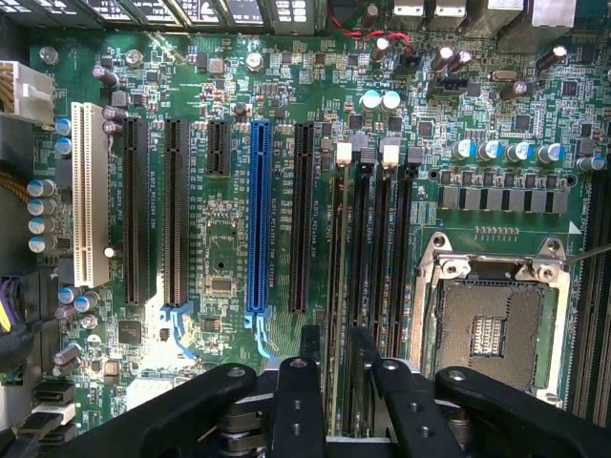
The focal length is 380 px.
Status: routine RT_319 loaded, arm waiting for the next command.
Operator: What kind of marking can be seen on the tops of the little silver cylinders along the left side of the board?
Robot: blue patches
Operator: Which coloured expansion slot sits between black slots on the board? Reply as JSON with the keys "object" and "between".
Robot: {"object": "blue expansion slot", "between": "black expansion slots"}
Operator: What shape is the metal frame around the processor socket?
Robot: The metal frame is roughly rectangular.
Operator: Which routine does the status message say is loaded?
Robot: The loaded routine is RT_319.
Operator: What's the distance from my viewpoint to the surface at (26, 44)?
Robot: about 17.7 cm
